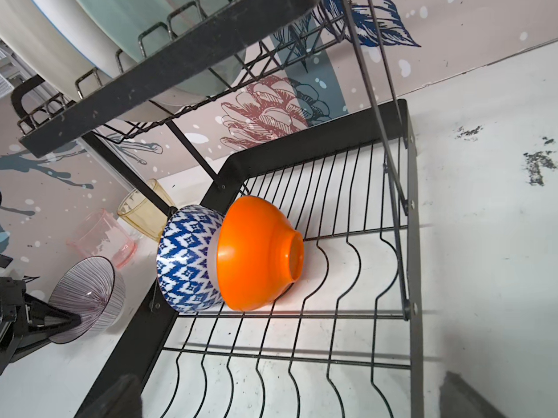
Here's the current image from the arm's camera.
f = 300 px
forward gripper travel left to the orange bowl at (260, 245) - 16.7 centimeters.
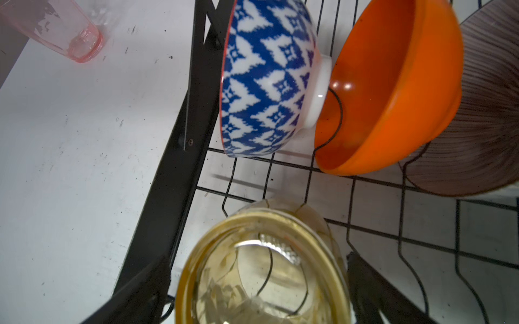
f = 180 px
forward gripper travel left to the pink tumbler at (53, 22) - 22.4 centimeters.
